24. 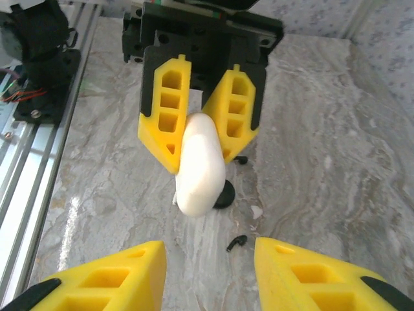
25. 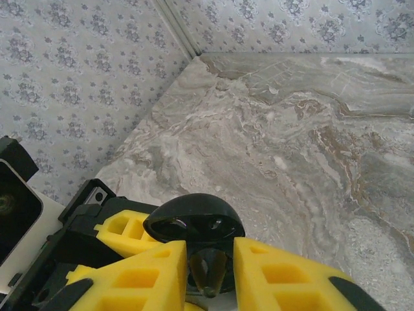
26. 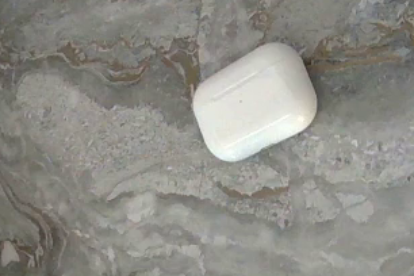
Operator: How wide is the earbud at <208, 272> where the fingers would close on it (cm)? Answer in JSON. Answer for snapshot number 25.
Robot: {"answer_cm": 1.3}
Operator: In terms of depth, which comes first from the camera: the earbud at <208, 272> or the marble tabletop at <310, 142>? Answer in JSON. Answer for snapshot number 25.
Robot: {"answer": "earbud"}
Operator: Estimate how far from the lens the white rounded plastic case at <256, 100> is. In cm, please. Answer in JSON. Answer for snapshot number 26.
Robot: {"answer_cm": 24.2}
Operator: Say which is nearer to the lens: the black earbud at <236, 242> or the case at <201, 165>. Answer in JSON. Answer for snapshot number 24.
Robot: {"answer": "case"}
